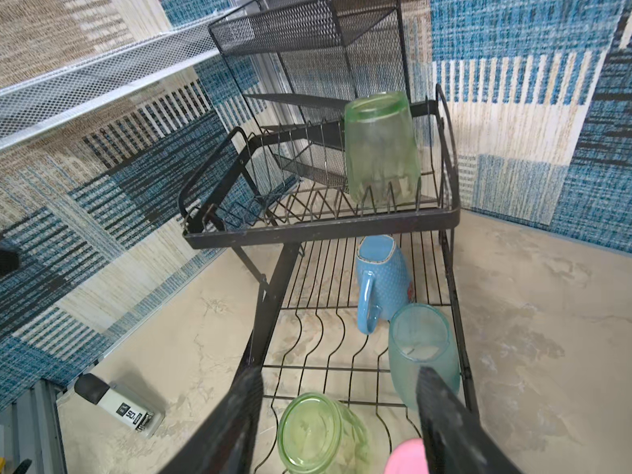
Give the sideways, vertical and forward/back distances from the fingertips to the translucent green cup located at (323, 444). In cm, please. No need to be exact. left: 2, down: 19, forward: 8
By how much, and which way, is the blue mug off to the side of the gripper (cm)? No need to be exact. right: 5
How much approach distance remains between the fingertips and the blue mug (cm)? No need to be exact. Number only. 23
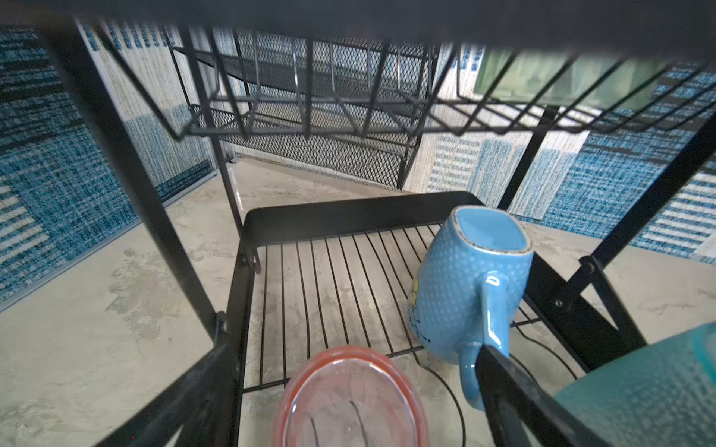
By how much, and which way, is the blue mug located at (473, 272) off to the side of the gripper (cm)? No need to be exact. right: 8
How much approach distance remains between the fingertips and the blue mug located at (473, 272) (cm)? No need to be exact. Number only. 7
